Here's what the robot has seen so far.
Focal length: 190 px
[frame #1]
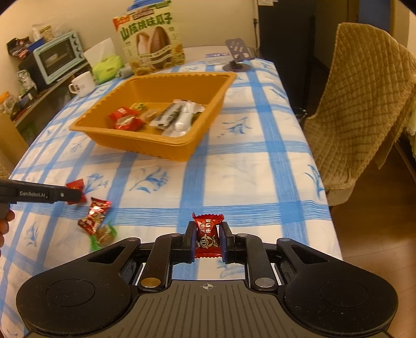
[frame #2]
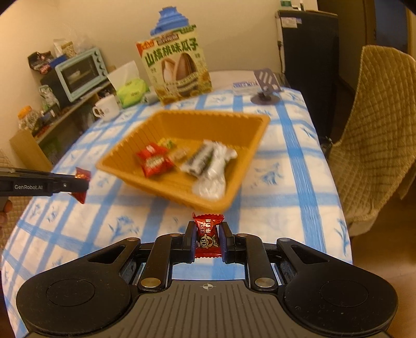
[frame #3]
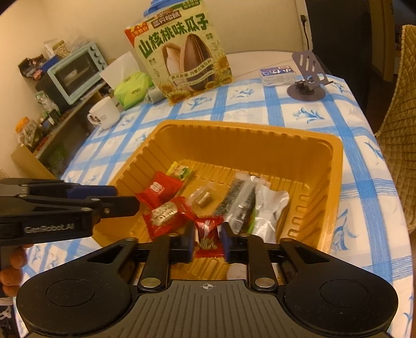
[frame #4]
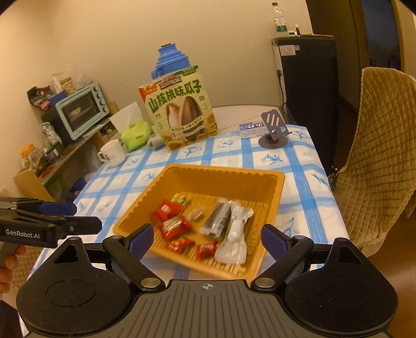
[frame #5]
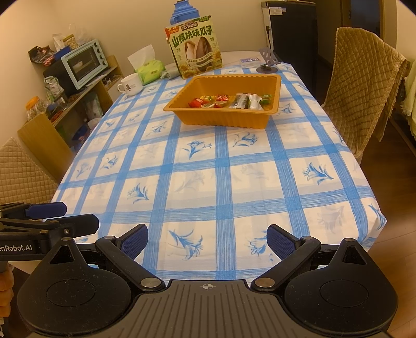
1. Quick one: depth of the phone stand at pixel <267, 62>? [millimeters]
612 mm
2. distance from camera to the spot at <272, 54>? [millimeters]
602 mm
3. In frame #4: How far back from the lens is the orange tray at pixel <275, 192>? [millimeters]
305 mm
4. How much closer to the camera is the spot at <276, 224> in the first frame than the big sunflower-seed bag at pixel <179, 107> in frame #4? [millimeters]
375 mm
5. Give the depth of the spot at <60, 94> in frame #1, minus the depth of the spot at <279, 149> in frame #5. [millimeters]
657 mm
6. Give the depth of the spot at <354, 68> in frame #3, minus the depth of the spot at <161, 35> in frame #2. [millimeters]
86 mm
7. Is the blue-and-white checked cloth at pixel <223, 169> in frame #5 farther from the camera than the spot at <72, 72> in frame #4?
No
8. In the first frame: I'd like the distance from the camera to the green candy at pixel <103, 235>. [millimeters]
206 mm
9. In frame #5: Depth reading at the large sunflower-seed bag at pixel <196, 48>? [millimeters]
655 mm
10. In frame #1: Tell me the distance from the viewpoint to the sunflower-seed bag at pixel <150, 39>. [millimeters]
492 mm
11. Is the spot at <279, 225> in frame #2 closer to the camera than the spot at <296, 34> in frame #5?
Yes
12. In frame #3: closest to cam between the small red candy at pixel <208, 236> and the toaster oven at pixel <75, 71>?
The small red candy
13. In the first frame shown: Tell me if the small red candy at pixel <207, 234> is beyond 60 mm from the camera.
Yes
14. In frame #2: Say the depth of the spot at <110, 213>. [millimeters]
328 mm
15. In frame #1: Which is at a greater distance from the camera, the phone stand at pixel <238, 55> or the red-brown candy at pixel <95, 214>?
The phone stand
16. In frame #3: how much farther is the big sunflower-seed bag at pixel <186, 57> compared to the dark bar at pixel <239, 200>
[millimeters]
180 mm
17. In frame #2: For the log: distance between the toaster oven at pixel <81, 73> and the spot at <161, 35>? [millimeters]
1033 mm
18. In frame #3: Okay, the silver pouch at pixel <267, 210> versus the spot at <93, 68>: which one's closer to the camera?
The silver pouch at pixel <267, 210>
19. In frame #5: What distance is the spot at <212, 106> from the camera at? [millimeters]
486 mm
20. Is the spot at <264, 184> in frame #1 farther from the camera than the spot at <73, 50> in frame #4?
No
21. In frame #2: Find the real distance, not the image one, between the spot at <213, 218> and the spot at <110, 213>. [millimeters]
268 mm
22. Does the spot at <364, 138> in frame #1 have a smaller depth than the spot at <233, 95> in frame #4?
Yes
